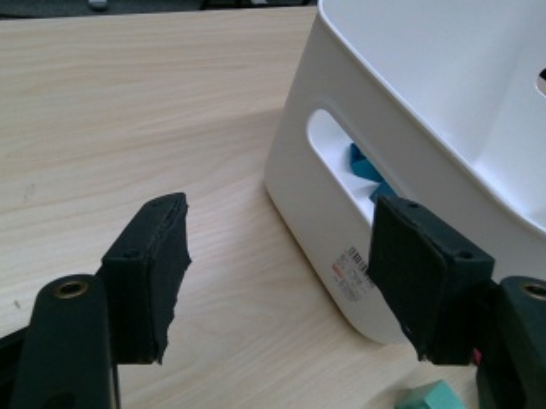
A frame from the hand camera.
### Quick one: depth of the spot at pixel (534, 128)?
About 344mm.

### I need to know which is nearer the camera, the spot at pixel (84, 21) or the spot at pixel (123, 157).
The spot at pixel (123, 157).

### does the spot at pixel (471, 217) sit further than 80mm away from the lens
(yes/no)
Yes.

